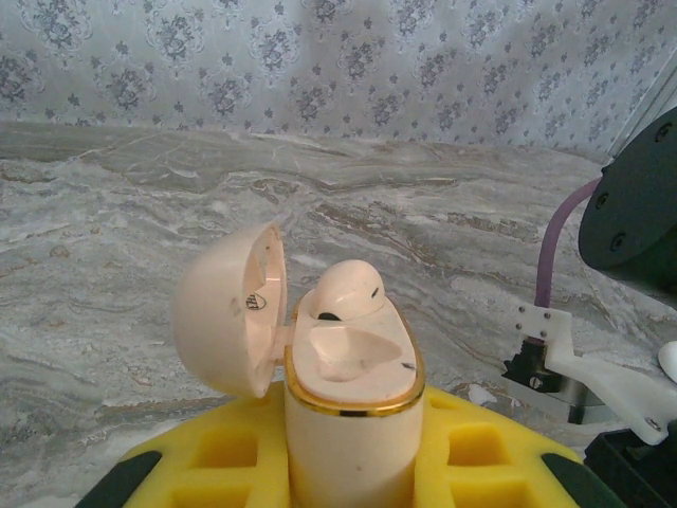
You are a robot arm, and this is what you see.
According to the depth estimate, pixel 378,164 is 55.5 centimeters from the camera.
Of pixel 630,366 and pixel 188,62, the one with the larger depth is pixel 188,62.
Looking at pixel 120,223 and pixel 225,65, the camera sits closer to pixel 120,223.
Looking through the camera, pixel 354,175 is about 51.9 centimeters away.
